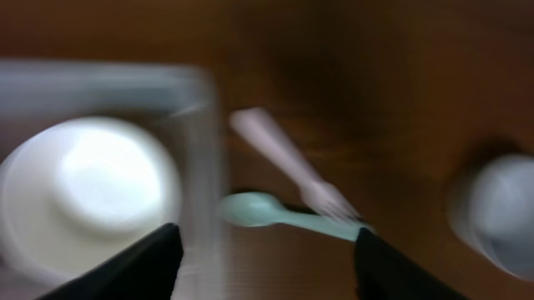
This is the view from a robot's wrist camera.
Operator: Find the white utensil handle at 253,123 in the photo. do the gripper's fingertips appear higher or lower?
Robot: In the photo, the gripper's fingertips appear lower than the white utensil handle at 253,123.
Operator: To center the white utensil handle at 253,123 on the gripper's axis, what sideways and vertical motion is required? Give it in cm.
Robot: In gripper coordinates, pointing the fingers straight at the white utensil handle at 253,123 calls for a shift of 1 cm left and 2 cm down.
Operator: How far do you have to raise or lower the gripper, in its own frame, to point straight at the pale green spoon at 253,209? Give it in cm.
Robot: For the arm to point straight at the pale green spoon at 253,209, its up/down shift in the gripper's frame is 10 cm down.
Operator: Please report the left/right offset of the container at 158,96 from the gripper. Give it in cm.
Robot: The left-right offset of the container at 158,96 with respect to the end effector is 10 cm left.
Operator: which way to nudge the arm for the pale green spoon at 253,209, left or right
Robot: Relative to the end effector, the pale green spoon at 253,209 falls on the left.
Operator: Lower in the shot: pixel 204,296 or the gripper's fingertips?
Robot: Pixel 204,296 is lower in the shot.
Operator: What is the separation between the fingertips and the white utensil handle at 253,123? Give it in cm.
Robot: The straight-line distance between the gripper tips and the white utensil handle at 253,123 is 19 cm.
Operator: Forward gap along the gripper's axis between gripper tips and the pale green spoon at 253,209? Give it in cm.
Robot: The forward offset of the pale green spoon at 253,209 from the gripper's fingertips along the approach axis is 15 cm.
